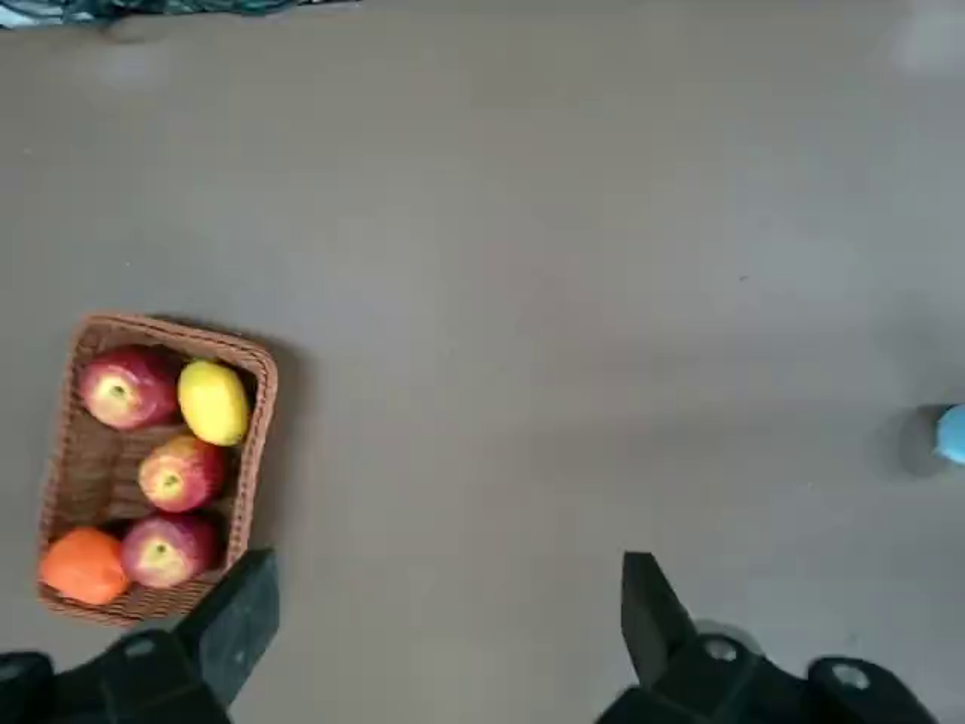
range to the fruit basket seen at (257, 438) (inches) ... 21.3
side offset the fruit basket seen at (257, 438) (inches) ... left 8.2
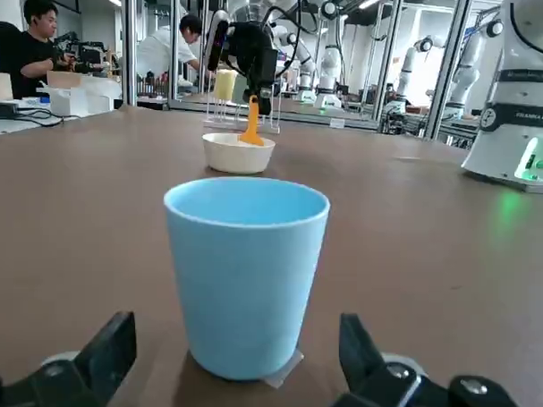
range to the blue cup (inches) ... 5.3
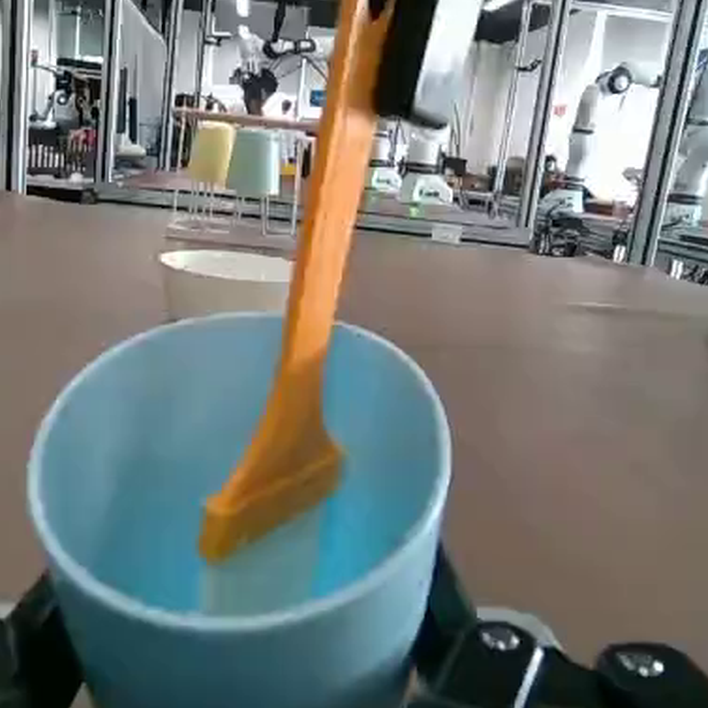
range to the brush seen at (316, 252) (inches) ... 4.7
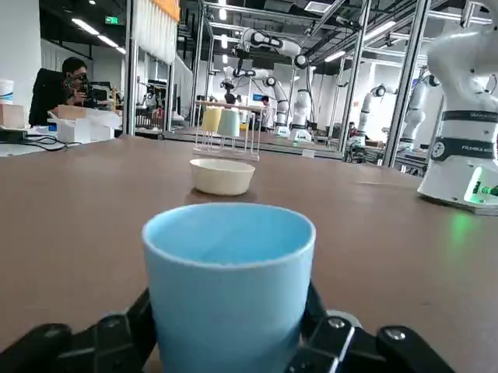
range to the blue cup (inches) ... 3.9
